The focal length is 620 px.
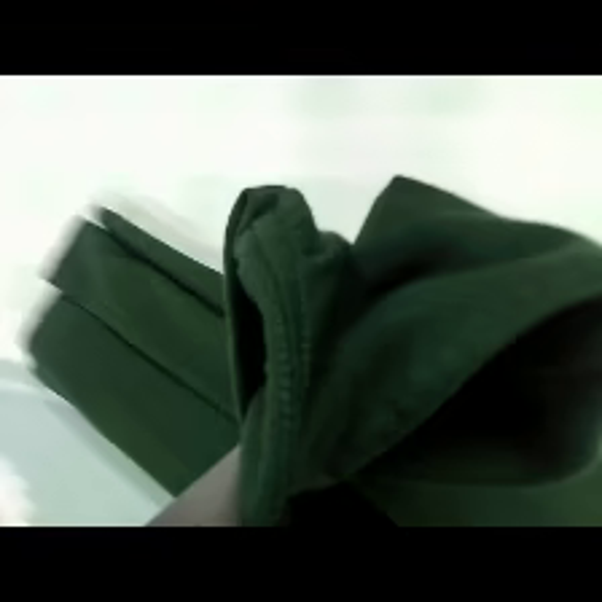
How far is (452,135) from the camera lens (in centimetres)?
34.8

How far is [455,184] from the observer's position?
0.345 meters

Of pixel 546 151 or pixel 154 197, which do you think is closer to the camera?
pixel 546 151

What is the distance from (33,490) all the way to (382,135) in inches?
14.68

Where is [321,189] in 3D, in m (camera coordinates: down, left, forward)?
(-0.091, -0.037, 0.384)

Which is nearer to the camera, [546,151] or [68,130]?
[546,151]

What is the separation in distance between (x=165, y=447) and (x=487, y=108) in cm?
28.5

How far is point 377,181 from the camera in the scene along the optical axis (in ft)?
1.204

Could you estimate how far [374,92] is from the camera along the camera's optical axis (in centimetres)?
37.1

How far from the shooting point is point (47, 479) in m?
0.485

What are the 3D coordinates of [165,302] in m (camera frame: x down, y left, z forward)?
(-0.022, 0.066, 0.425)

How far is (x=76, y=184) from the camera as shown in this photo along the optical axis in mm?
481

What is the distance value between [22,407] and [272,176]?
275 mm

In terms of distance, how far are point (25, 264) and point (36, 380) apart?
9.5 cm

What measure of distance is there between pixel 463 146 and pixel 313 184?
9.2 cm

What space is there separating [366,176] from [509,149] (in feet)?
0.262

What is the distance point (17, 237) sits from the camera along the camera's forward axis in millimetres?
507

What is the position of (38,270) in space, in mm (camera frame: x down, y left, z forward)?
(-52, 178, 495)

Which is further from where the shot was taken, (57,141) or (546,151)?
(57,141)

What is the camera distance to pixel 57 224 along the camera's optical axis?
489 mm

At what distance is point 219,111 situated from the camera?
42.2 cm
